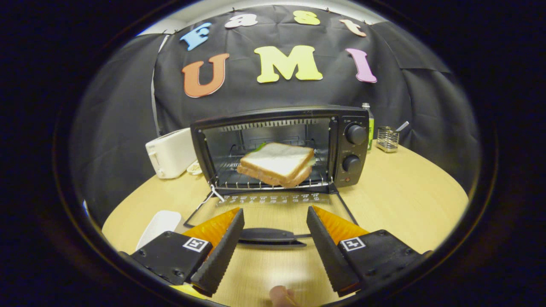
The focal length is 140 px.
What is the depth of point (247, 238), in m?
0.16
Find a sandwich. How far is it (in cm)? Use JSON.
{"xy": [279, 163], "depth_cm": 23.3}
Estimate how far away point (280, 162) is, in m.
0.23
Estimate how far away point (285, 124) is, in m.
0.22
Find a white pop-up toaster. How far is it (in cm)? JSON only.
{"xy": [171, 152], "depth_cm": 37.0}
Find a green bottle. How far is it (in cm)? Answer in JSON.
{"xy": [364, 105], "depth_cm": 38.2}
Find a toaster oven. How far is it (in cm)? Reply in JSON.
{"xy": [308, 133], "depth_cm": 43.0}
